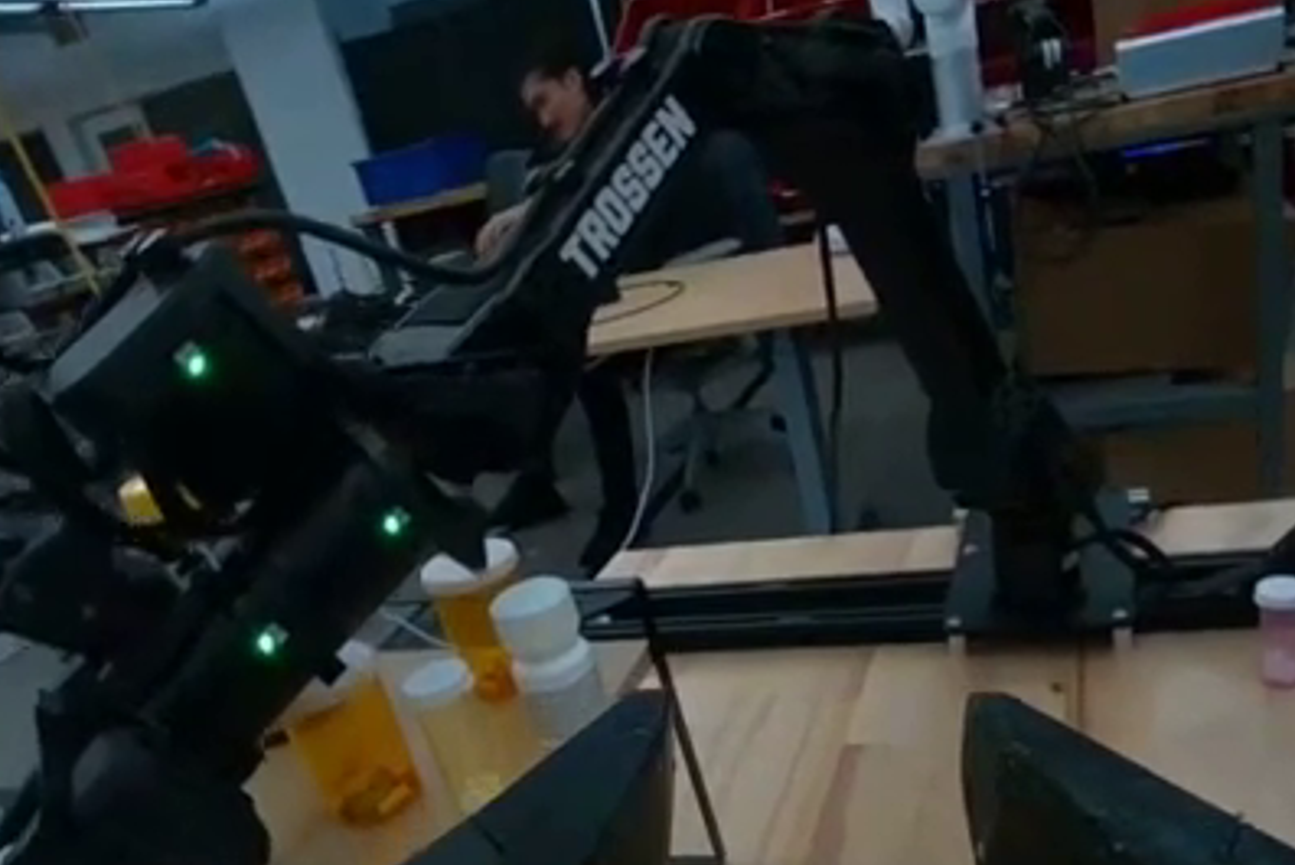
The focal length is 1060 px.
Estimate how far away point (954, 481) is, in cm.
68.7
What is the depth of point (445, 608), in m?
0.497
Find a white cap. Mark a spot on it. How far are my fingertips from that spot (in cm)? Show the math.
Where the fingertips would meet: pixel (839, 750), depth ≈ 11.0 cm
White cap: pixel (533, 608), depth ≈ 43.8 cm
Forward = object depth - fingertip depth = 43.8 - 11.0 = 32.8 cm
Right of the fingertips ≈ -9.6 cm
Down from the fingertips ≈ -0.1 cm
Distance = sqrt(forward^2 + right^2 + down^2) = sqrt(32.8^2 + (-9.6)^2 + (-0.1)^2) = 34.2 cm
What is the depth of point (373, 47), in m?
5.043
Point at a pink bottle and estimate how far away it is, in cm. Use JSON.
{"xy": [1280, 589], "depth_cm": 60.4}
